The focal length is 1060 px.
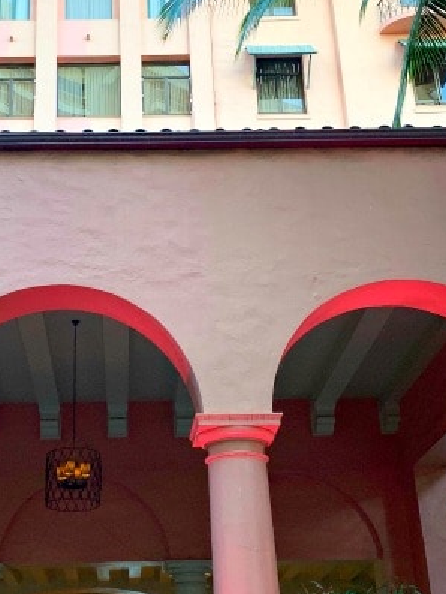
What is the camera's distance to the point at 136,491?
1453 cm

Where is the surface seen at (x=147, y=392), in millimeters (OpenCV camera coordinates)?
(-1051, 1319, 14683)

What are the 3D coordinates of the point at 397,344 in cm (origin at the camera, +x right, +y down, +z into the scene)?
(213, 58, 1341)

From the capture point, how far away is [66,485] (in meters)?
12.6

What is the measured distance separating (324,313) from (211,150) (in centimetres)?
190

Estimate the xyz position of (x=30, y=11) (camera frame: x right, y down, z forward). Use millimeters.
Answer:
(-4244, -6330, 22966)

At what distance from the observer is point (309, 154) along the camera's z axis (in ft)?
34.0

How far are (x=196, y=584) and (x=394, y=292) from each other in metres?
6.23

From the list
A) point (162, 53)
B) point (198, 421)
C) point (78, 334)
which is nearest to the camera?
point (198, 421)

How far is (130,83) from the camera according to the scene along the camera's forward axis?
73.1 feet

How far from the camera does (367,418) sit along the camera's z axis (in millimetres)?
15150

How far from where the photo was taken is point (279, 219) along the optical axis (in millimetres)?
10025

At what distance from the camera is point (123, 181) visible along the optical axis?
10.0 m

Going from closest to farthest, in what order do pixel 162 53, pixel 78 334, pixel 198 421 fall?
pixel 198 421 → pixel 78 334 → pixel 162 53

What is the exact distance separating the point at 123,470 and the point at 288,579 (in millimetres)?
5259

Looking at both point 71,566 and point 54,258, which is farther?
point 71,566

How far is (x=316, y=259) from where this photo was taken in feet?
32.5

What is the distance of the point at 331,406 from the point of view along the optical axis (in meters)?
14.6

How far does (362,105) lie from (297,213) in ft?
42.7

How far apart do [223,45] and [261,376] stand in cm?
1473

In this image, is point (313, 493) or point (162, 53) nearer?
point (313, 493)

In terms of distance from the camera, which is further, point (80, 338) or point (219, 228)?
point (80, 338)

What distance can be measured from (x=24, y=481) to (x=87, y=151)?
19.5ft
